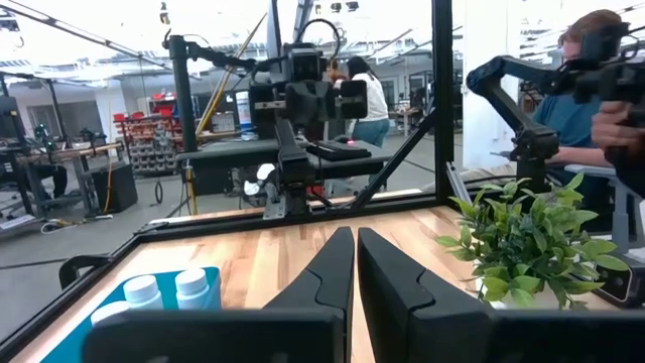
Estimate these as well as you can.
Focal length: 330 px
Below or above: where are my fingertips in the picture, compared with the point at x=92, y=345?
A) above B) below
A) above
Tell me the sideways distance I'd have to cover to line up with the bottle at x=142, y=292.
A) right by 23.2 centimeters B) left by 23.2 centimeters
B) left by 23.2 centimeters
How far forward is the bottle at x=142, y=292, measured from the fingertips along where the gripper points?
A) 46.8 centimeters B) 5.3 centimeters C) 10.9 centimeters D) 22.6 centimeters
D) 22.6 centimeters
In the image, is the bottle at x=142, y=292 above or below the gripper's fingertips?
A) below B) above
A) below
